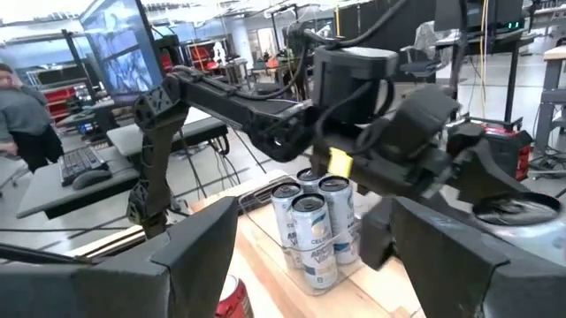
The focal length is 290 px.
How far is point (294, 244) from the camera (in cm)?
51.4
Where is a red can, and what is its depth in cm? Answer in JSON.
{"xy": [234, 306], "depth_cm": 35.6}
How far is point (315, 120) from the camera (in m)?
0.314
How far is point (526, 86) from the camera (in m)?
3.394
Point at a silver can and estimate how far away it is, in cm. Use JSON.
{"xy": [309, 212], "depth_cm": 43.1}
